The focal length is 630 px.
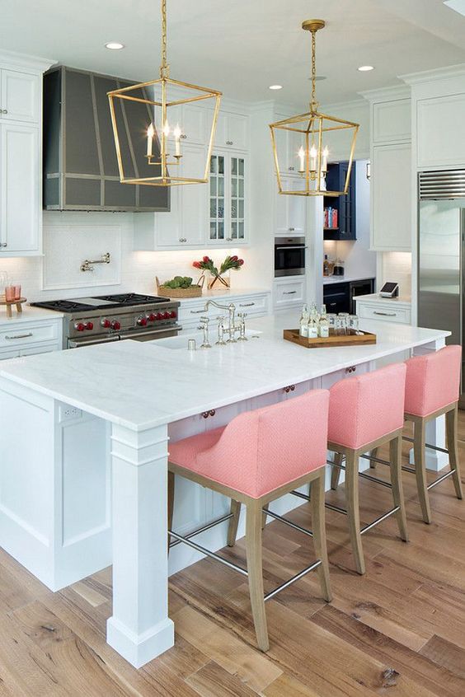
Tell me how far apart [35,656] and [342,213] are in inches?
282

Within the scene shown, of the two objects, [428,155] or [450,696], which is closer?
[450,696]

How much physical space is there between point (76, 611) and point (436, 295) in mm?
3995

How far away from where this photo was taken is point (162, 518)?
227 centimetres

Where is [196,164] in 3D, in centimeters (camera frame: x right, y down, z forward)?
(-34, -175, 601)

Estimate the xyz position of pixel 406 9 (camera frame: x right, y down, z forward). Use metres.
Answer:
(0.84, -1.64, 3.05)

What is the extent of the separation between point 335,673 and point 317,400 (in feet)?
3.17

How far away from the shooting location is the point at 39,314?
15.7 feet

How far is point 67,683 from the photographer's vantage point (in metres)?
2.15

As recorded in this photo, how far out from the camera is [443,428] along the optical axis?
4051 mm

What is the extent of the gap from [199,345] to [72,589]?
4.91 feet

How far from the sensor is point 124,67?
5023 millimetres

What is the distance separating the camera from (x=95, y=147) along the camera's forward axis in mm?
5066

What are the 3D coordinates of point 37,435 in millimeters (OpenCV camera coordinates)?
(-836, 373, 2707)

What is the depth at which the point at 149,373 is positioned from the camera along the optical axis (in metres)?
2.76

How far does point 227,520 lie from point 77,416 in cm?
94

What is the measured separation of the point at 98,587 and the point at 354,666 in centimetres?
112

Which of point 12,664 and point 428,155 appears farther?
point 428,155

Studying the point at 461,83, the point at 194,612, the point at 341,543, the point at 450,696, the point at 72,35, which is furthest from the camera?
the point at 461,83

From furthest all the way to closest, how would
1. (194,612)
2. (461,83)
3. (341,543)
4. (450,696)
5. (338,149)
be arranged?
(338,149) > (461,83) > (341,543) > (194,612) > (450,696)

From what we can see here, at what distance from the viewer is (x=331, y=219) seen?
8.37 m

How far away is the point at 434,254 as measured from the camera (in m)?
5.35

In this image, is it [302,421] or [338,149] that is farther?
[338,149]
